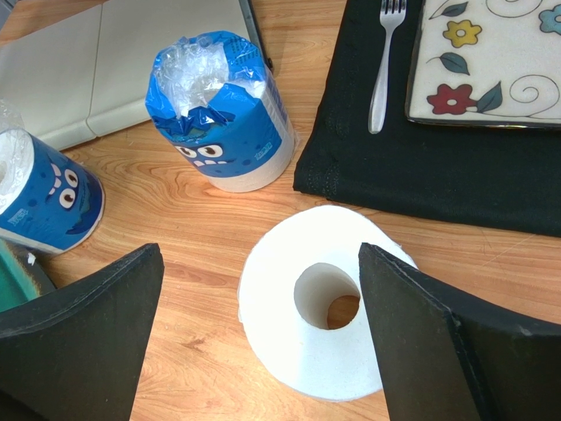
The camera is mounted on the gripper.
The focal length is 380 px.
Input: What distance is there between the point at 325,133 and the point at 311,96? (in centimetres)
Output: They're about 6.2 centimetres apart.
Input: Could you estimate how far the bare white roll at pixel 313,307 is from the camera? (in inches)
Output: It's about 10.0 inches away.
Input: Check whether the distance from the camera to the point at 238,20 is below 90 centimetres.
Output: Yes.
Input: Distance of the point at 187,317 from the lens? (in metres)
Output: 0.361 metres from the camera.
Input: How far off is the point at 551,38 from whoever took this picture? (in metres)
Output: I'd say 0.345 metres.
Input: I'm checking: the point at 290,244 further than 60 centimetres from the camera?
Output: No.
